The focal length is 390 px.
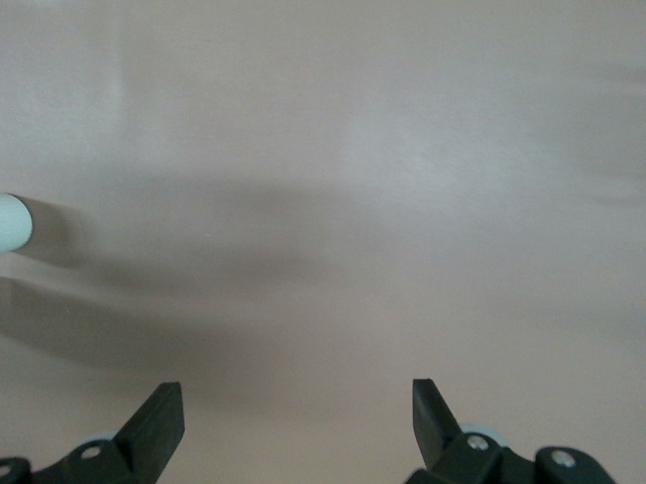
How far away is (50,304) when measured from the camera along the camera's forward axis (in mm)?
530

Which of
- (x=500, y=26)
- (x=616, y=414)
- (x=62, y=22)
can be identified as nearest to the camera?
(x=500, y=26)

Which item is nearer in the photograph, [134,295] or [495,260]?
[495,260]

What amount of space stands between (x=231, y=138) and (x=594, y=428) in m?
0.598

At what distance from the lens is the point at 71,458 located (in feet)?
0.332

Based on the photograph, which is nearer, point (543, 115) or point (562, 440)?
point (543, 115)

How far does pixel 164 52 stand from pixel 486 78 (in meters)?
0.378

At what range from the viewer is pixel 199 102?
18.45 inches

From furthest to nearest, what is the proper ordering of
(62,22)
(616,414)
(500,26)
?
(616,414) → (62,22) → (500,26)

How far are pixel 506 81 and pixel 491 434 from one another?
44.9cm

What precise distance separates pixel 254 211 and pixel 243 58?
18.0 centimetres

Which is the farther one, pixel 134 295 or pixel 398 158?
pixel 134 295

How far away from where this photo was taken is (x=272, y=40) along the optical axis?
451mm

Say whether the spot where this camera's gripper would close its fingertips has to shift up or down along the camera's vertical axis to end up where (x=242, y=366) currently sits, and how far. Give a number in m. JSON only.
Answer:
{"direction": "down", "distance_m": 0.107}

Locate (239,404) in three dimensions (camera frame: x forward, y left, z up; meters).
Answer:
(0.538, 0.119, -0.224)

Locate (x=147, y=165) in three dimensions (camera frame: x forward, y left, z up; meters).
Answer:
(0.487, 0.223, 0.098)

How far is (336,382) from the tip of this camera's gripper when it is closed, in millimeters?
381

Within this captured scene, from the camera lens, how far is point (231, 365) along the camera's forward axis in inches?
20.81

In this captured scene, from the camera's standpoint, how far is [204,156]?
18.90 inches

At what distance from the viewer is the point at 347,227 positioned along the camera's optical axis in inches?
19.06

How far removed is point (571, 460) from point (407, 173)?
400mm

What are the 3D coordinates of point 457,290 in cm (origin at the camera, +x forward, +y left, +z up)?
(48.9, -16.6, -5.9)

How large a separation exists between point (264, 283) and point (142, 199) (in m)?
0.189

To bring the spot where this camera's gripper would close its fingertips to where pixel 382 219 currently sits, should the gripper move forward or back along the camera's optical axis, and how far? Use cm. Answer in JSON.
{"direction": "forward", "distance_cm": 31.6}

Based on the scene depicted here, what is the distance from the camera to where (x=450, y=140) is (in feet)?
1.500

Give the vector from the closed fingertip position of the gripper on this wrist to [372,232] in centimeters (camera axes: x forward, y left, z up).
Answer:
(31.9, -6.9, 7.4)

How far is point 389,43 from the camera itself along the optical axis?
0.443m
